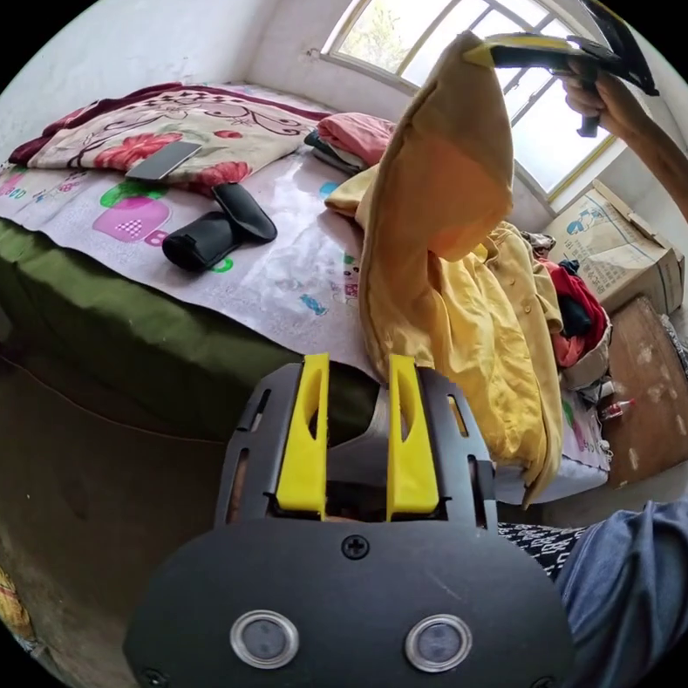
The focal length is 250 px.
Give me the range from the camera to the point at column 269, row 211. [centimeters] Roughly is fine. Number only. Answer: 40
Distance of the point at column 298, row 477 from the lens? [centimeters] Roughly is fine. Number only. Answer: 7
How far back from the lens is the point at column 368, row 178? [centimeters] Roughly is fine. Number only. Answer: 51
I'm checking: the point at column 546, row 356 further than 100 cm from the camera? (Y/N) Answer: N
